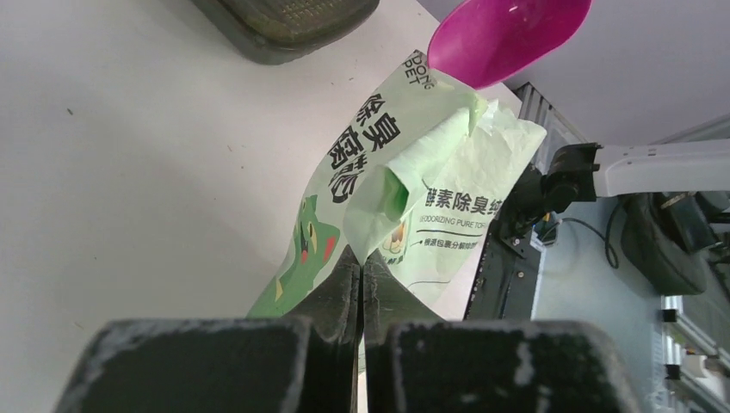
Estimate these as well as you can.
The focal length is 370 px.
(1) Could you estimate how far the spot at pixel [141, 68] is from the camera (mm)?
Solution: 405 millimeters
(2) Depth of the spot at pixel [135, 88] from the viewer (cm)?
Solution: 40 centimeters
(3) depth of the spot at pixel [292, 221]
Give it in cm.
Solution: 44 centimeters
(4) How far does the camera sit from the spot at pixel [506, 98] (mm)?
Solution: 752 millimeters
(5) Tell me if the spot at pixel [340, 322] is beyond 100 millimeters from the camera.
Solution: no
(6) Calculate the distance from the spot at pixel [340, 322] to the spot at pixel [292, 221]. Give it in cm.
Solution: 37 centimeters
